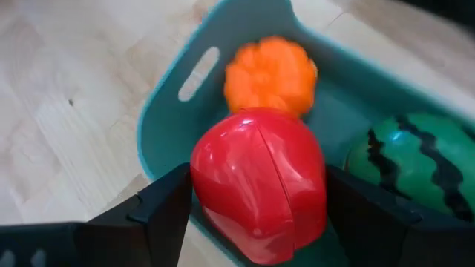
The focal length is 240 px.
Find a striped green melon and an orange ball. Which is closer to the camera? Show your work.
Striped green melon: pixel (412, 163), depth ≈ 9.3 cm
Orange ball: pixel (271, 74), depth ≈ 13.3 cm
Comparison: 9.3 < 13.3
Closer: striped green melon
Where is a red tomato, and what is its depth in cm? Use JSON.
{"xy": [259, 185], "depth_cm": 8.4}
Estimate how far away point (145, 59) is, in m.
0.199
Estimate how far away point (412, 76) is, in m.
0.154
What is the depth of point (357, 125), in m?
0.151
